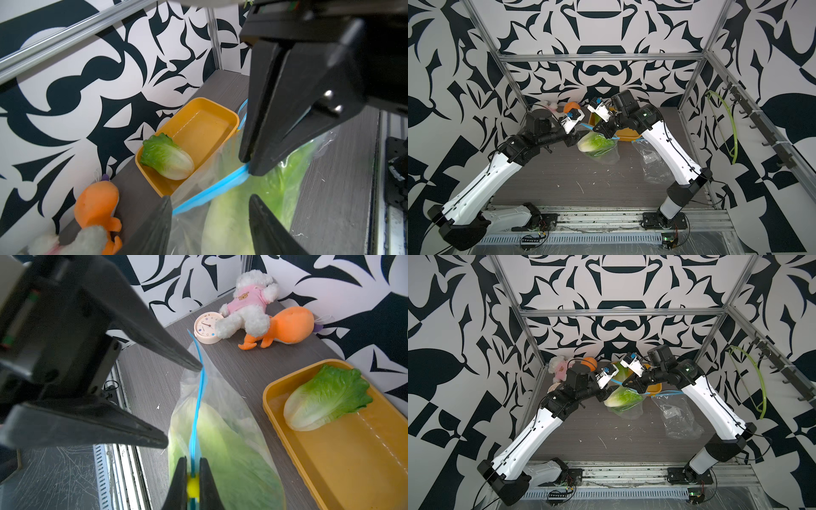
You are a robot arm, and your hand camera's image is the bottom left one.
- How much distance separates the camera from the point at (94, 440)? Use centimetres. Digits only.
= 8.1
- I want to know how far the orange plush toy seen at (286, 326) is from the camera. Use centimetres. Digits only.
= 43.3
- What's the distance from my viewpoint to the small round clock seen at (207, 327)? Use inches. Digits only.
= 21.9
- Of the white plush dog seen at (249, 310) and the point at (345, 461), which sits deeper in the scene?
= white plush dog seen at (249, 310)
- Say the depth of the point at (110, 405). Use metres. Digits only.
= 0.124
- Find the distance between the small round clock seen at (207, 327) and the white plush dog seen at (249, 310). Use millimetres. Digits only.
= 158
